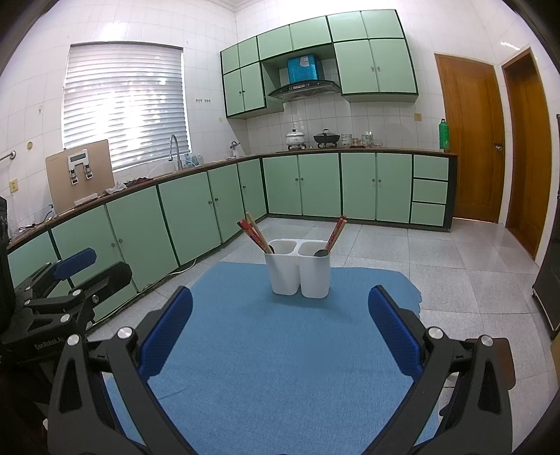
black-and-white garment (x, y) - can't see any black-and-white garment
d(the blue mat at (280,350), pixel (442,209)) - 7 feet
pixel of the grey tiled floor - (437,255)
